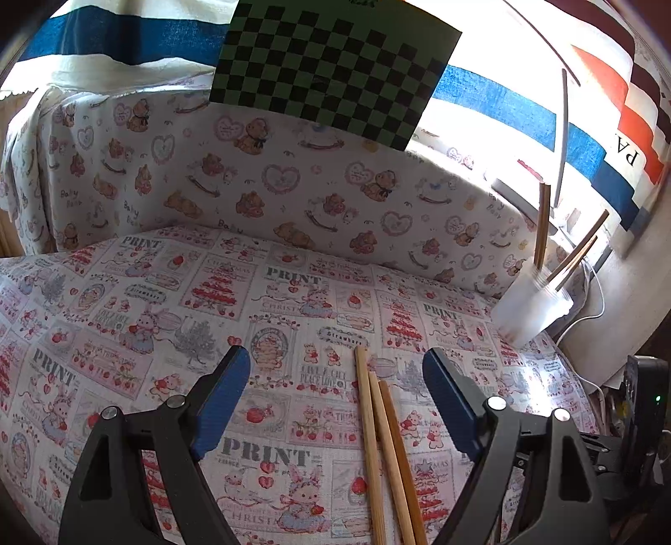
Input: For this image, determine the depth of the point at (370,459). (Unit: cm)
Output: Around 13.6 centimeters.
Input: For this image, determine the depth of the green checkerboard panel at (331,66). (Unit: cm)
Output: Around 14.3 centimeters.
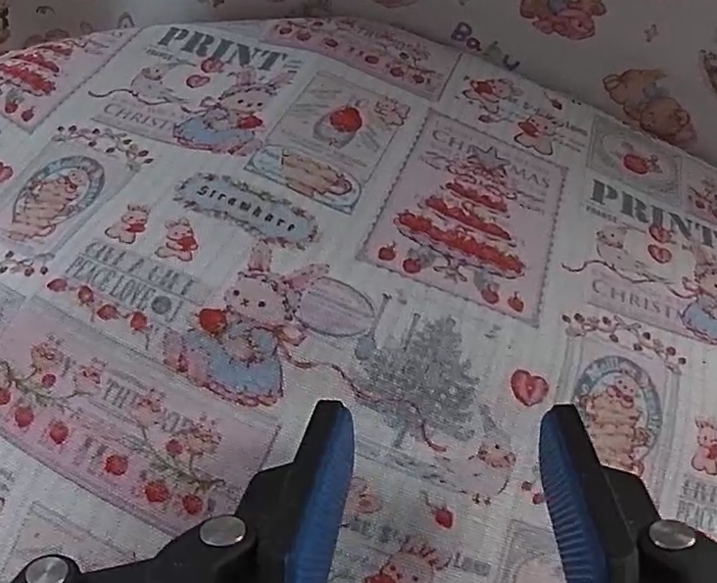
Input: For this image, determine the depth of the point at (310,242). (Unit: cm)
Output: Around 16.6 centimeters.
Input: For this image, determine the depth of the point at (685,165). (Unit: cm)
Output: Around 21.8 centimeters.
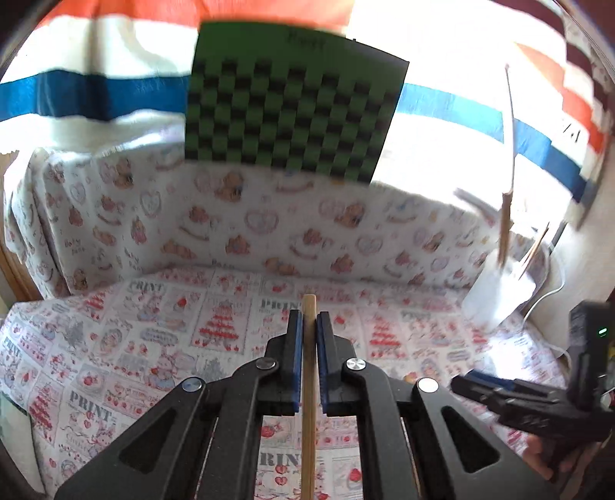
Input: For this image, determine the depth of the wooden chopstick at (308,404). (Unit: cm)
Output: Around 9.8 centimeters.
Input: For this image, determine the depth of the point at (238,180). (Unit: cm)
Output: Around 21.7 centimeters.
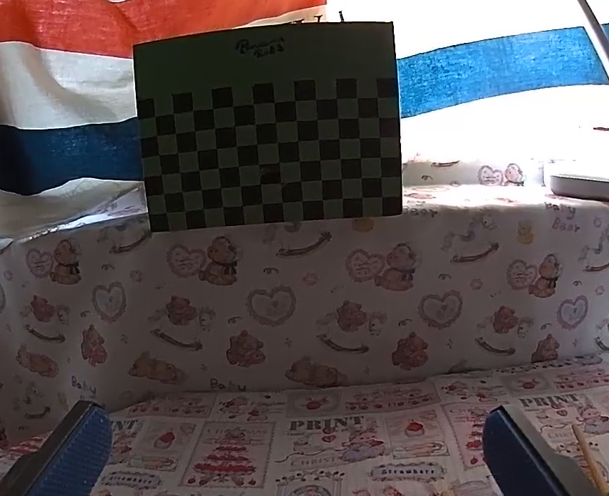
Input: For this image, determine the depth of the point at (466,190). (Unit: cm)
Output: Around 38.1 centimeters.
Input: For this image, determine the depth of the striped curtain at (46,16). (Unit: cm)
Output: Around 27.8 centimeters.
